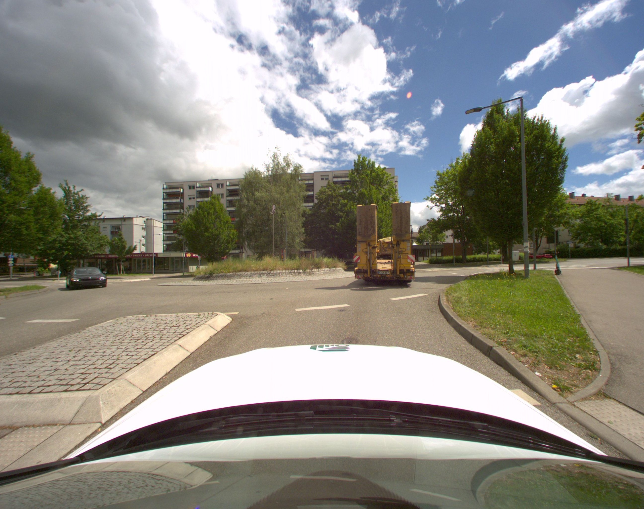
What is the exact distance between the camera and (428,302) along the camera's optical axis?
22.2ft

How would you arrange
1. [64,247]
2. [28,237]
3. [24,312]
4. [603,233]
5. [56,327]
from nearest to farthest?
1. [56,327]
2. [24,312]
3. [28,237]
4. [64,247]
5. [603,233]

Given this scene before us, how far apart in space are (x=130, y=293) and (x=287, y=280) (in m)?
7.00

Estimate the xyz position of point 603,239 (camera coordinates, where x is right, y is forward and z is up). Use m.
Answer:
(53.65, 46.63, 2.53)

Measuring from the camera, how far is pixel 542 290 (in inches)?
277

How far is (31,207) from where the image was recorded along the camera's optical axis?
13.6m

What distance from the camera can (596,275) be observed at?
11.6 m

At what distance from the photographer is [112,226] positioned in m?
79.7

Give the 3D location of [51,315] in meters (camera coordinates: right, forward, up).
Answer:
(-7.80, 6.83, -1.74)

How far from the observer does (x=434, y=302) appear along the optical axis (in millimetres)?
6778

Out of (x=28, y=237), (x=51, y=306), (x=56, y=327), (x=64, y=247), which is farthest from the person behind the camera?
(x=64, y=247)

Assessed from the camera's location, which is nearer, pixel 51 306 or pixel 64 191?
pixel 51 306

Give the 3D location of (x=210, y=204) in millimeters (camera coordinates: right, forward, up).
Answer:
(-15225, 31630, 6286)

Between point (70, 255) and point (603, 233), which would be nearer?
point (70, 255)

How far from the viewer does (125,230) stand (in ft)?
260

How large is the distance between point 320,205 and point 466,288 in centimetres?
2931

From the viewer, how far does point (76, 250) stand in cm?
3748

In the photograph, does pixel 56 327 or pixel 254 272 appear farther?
pixel 254 272

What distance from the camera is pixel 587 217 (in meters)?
45.5

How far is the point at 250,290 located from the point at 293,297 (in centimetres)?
257

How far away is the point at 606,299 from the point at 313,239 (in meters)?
31.2

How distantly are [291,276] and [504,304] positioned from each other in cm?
1067

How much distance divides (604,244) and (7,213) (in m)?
74.1
